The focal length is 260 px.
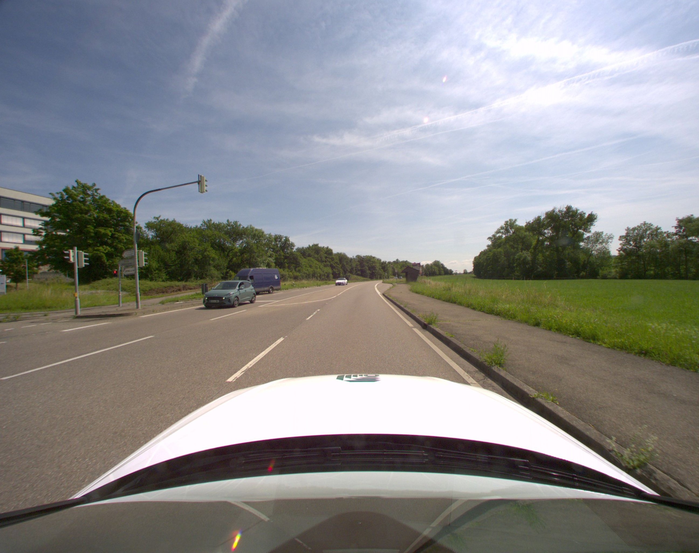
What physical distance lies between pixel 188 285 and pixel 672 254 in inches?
4195

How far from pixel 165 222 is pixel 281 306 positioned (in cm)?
3348

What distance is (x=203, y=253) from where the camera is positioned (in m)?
39.9

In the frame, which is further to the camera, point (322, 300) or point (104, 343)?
point (322, 300)

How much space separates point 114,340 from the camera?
6827mm

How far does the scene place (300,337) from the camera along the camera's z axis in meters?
6.83

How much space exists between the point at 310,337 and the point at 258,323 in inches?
126

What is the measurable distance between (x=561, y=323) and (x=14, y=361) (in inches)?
448

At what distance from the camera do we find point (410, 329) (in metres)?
7.45

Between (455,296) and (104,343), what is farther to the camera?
(455,296)

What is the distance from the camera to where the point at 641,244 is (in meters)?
75.7

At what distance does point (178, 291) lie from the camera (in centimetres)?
3206

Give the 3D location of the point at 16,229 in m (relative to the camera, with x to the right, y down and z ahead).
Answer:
(-81.38, -10.67, 62.99)

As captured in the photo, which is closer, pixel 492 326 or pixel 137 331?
pixel 492 326

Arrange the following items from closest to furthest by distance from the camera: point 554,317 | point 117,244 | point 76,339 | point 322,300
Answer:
point 554,317 → point 76,339 → point 322,300 → point 117,244

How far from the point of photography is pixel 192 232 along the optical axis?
44.5 m

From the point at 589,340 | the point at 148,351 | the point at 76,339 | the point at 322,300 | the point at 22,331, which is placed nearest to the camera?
the point at 589,340

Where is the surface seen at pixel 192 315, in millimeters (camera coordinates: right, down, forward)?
(-7066, 1751, 11433)

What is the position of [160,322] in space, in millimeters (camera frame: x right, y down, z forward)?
(-7314, 1756, 9874)

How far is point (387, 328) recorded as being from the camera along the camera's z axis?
7.74 m

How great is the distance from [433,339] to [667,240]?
326 ft

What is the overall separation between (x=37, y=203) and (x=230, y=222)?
62.3m

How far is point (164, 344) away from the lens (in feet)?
20.3
